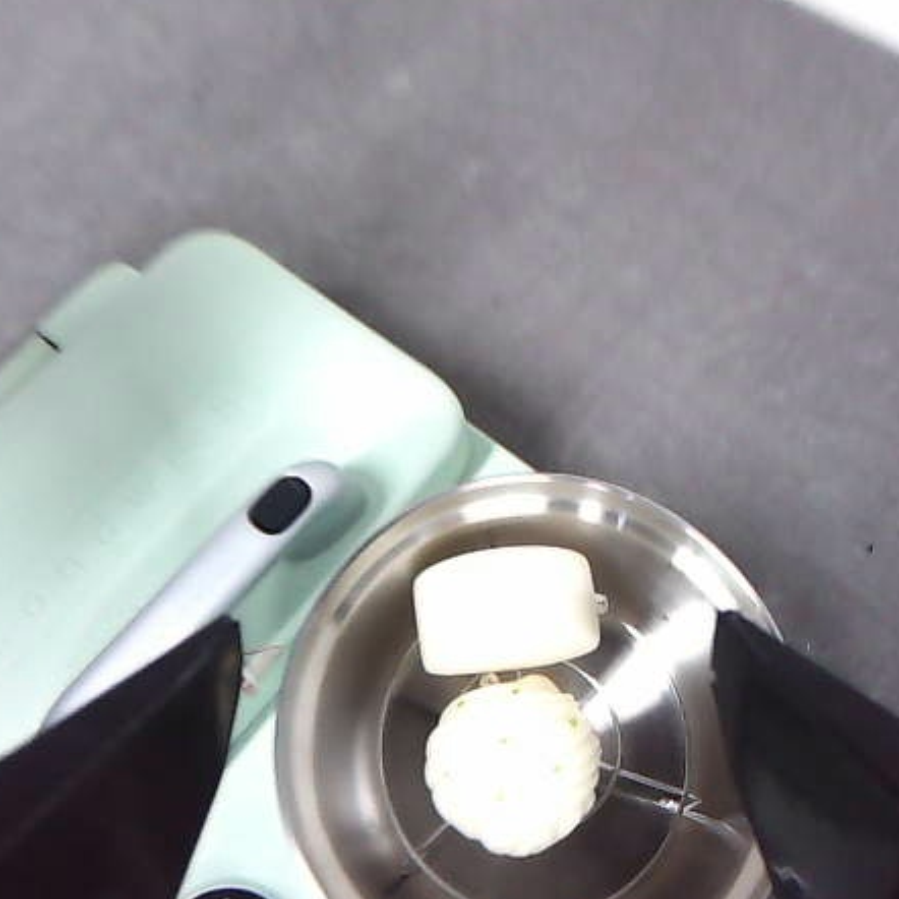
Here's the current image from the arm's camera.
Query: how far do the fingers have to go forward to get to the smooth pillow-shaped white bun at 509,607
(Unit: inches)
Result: 6.0
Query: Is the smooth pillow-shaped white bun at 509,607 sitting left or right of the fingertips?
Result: right
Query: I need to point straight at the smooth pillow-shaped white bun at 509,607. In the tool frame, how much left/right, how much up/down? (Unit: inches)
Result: 0.4 right, 3.6 down
